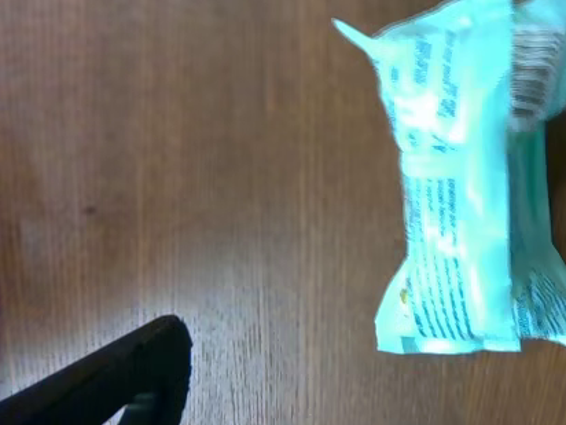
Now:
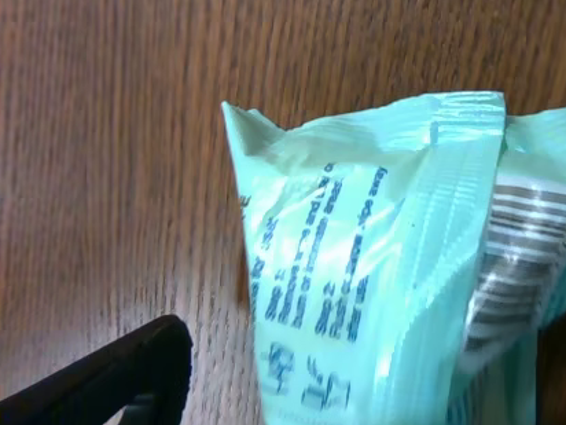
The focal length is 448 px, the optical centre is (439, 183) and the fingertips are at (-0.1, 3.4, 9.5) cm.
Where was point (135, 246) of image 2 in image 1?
[269, 140]
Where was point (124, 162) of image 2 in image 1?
[259, 81]
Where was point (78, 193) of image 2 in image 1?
[227, 109]
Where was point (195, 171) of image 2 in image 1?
[306, 80]
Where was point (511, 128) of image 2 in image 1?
[516, 9]
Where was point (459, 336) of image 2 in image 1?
[508, 107]
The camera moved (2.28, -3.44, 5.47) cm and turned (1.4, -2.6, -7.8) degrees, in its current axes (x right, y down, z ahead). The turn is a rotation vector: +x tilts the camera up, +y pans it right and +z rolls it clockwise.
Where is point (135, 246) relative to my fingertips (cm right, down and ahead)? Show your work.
Match in image 1: (269, 140)
Lens distortion: small
Corrected for the turn = (269, 140) rotated by (-1.4, 2.6, 7.8) degrees = (299, 131)
Disparity in x = 299 - 135 = 164 px
Pixels from centre = 299 - 439 = -140 px
Depth = (focal length × move right - pixels from centre × move ahead) / disparity = (448 × 2.28 - (-140) × 5.47) / 164 = (1021.44 - (-765.8)) / 164 = 1787.24 / 164 = 10.9 cm
Right of the camera = (x - centre x) × depth / focal length = (135 - 439) × 10.9 / 448 = -7.4 cm
Down from the camera = (y - centre y) × depth / focal length = (246 - 183) × 10.9 / 448 = 1.5 cm
Offset = (right, down, depth) - fingertips = (-7.4, 1.5, 10.9) - (-0.1, 3.4, 9.5) = (-7.3, -1.9, 1.4) cm
Would the fingertips close on that exact spot? no
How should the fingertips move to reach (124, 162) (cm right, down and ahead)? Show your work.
Match in image 1: (259, 81)
Lens distortion: small
Corrected for the turn = (259, 81) rotated by (-1.4, 2.6, 7.8) degrees = (297, 72)
Disparity in x = 297 - 124 = 173 px
Pixels from centre = 297 - 439 = -142 px
Depth = (focal length × move right - pixels from centre × move ahead) / disparity = (448 × 2.28 - (-142) × 5.47) / 173 = (1021.44 - (-776.74)) / 173 = 1798.18 / 173 = 10.4 cm
Right of the camera = (x - centre x) × depth / focal length = (124 - 439) × 10.4 / 448 = -7.3 cm
Down from the camera = (y - centre y) × depth / focal length = (162 - 183) × 10.4 / 448 = -0.5 cm
Offset = (right, down, depth) - fingertips = (-7.3, -0.5, 10.4) - (-0.1, 3.4, 9.5) = (-7.2, -3.9, 0.9) cm
Would the fingertips close on that exact spot? no
